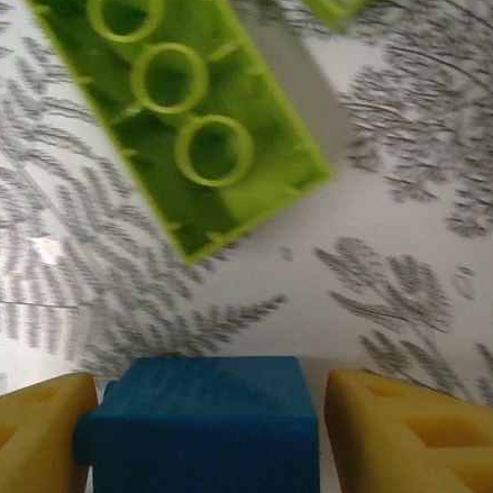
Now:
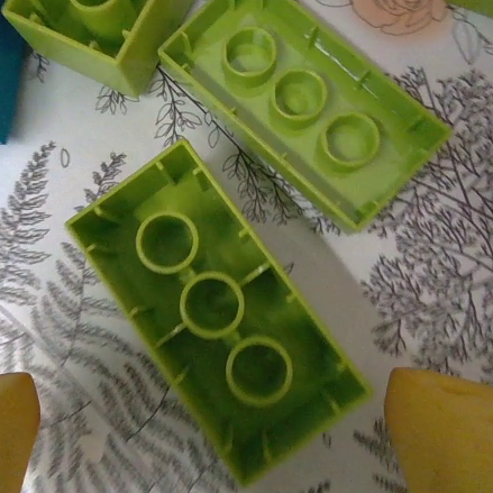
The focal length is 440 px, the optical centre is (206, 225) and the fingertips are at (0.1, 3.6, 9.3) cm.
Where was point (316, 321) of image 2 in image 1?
[282, 101]
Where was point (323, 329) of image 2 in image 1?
[289, 110]
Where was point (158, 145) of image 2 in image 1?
out of view
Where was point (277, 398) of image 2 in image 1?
[230, 176]
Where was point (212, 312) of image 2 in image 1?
[175, 95]
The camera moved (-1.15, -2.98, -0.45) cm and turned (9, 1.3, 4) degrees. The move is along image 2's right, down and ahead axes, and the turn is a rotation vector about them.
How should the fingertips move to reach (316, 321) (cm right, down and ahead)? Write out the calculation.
Same point in image 1: (282, 101)
Lens distortion: small
Corrected for the turn = (282, 101) rotated by (-9, -1.3, -4) degrees = (263, 169)
Shift in y = 169 − 321 = -152 px
Pixels from centre = 169 − 225 = -56 px
Depth = (focal length × move down − pixels from centre × move ahead) ÷ shift = (440 × (-2.98) − (-56) × (-0.45)) ÷ (-152) = (-1311.2 − 25.2) ÷ (-152) = -1336.4 ÷ (-152) = 8.8 cm
Right of the camera = (x − centre x) × depth ÷ focal length = (316 − 206) × 8.8 ÷ 440 = 2.2 cm
Down from the camera = (y − centre y) × depth ÷ focal length = (321 − 225) × 8.8 ÷ 440 = 1.9 cm
From the fingertips = (right, down, depth) − fingertips = (2.2, 1.9, 8.8) − (0.1, 3.6, 9.3) = (2.1, -1.7, -0.5) cm
Would closing now pinch that exact spot? maybe
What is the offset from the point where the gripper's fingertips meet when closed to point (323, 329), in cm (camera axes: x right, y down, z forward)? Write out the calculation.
Same point in image 1: (289, 110)
Lens distortion: small
Corrected for the turn = (289, 110) rotated by (-9, -1.3, -4) degrees = (271, 177)
Shift in y = 177 − 329 = -152 px
Pixels from centre = 177 − 225 = -48 px
Depth = (focal length × move down − pixels from centre × move ahead) ÷ shift = (440 × (-2.98) − (-48) × (-0.45)) ÷ (-152) = (-1311.2 − 21.6) ÷ (-152) = -1332.8 ÷ (-152) = 8.8 cm
Right of the camera = (x − centre x) × depth ÷ focal length = (323 − 206) × 8.8 ÷ 440 = 2.3 cm
Down from the camera = (y − centre y) × depth ÷ focal length = (329 − 225) × 8.8 ÷ 440 = 2.1 cm
From the fingertips = (right, down, depth) − fingertips = (2.3, 2.1, 8.8) − (0.1, 3.6, 9.3) = (2.2, -1.5, -0.5) cm
Would closing now pinch that exact spot? maybe
